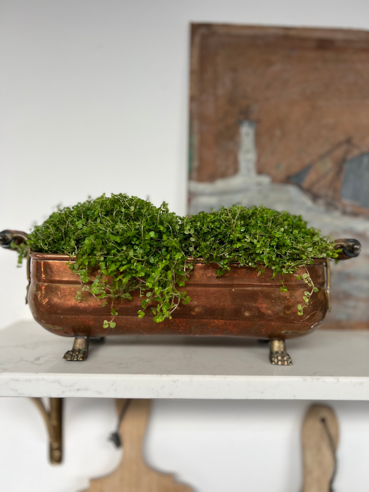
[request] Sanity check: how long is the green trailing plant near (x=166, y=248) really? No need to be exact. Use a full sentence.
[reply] A ruler laid along the green trailing plant near (x=166, y=248) would read about 32 centimeters.
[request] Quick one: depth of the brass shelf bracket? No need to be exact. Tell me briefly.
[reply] The depth of the brass shelf bracket is 62 centimeters.
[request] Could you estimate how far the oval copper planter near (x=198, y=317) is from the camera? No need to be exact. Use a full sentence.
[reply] The camera sees the oval copper planter near (x=198, y=317) at a depth of 48 centimeters.
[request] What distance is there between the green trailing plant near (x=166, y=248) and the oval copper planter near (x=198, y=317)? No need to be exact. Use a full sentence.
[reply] The distance separating the green trailing plant near (x=166, y=248) and the oval copper planter near (x=198, y=317) is roughly 8 centimeters.
